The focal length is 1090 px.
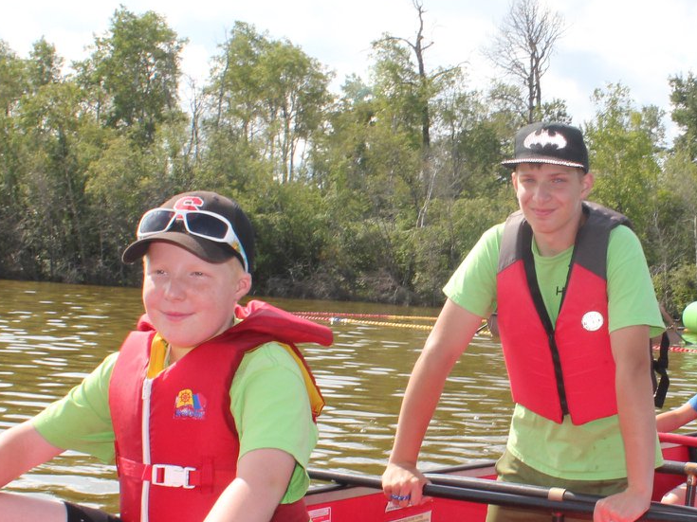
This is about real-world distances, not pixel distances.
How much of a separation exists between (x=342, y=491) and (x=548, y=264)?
1.35 meters

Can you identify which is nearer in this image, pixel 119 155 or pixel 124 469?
pixel 124 469

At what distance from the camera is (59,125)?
40187mm

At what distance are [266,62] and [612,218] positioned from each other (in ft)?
150

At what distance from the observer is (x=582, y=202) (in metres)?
3.43

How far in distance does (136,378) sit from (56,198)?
3714 centimetres

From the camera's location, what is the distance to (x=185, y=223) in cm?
266

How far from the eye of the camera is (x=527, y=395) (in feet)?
11.5

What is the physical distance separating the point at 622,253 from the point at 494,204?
3499 centimetres

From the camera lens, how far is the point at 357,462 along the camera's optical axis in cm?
683

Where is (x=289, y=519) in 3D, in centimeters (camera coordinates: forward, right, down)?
(287, -15, 67)

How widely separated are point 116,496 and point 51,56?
4525cm

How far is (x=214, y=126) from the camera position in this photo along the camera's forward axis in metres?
45.0

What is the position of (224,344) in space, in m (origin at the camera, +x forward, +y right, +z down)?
(2.76, -0.30, 0.21)

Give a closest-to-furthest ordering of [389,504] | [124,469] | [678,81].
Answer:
[124,469] < [389,504] < [678,81]

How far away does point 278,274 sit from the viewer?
3803 cm

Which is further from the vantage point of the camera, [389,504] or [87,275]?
[87,275]

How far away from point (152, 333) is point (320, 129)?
4561cm

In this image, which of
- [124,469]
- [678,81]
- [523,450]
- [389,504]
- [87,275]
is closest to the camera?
[124,469]

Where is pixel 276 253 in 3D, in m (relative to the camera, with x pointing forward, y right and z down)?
(38.11, -2.39, -0.25)

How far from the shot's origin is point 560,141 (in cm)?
320

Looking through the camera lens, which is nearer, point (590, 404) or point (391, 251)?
point (590, 404)

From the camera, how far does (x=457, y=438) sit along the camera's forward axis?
26.4ft
